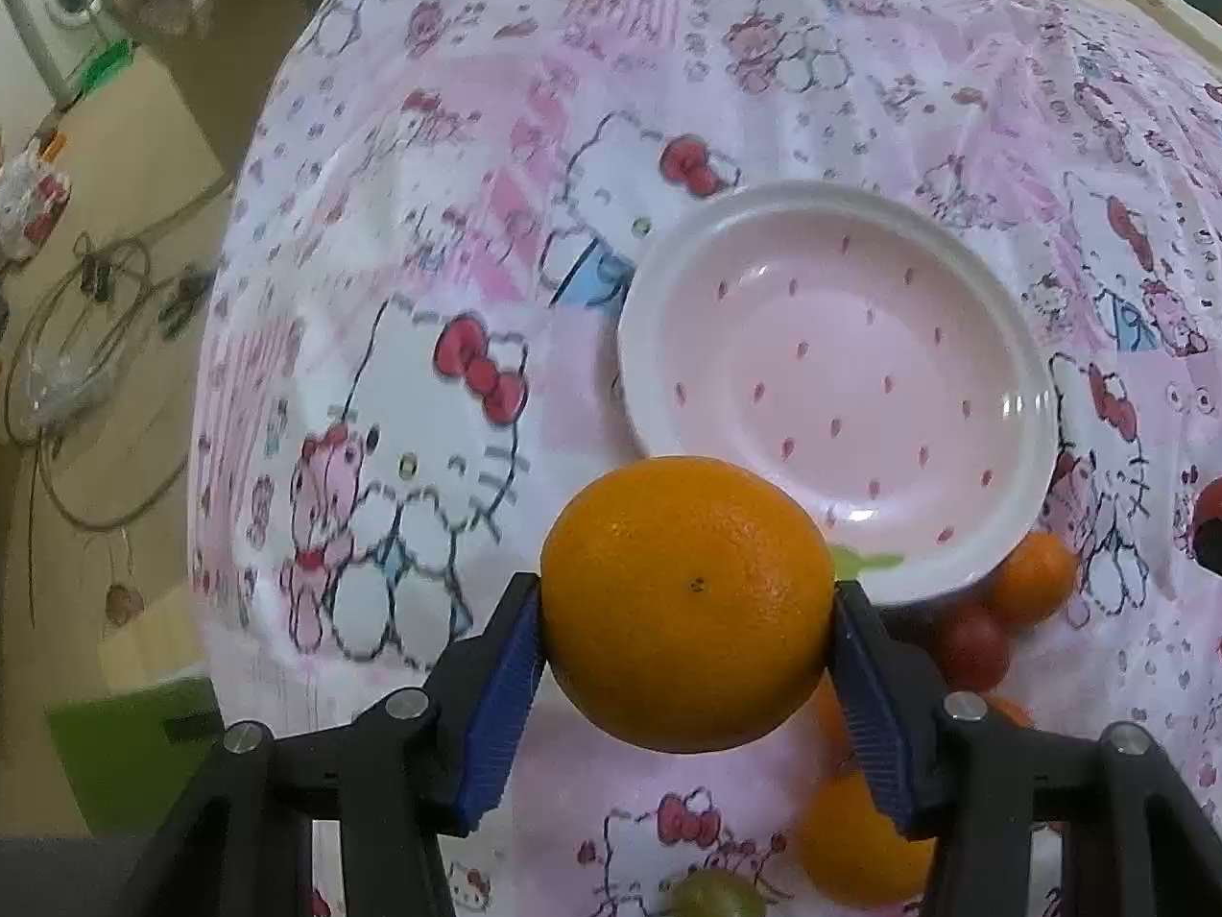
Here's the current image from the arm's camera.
Operator: If the big orange at (686, 603) were pushed to the plate at (1018, 325), would it move closer to the viewer or farther from the viewer?
1: closer
2: farther
Robot: 2
Operator: Horizontally in the photo, is the path from the big orange at (686, 603) to the plate at (1018, 325) to the right or to the left?
1: right
2: left
Robot: 1
Operator: Is a gripper opening of 9 cm too small to fit around the big orange at (686, 603)?
1: Yes
2: No
Robot: 2
Operator: Quick one: in the image, is the plate at (1018, 325) down or up from the big orange at (686, 603)?
1: up
2: down
Robot: 1
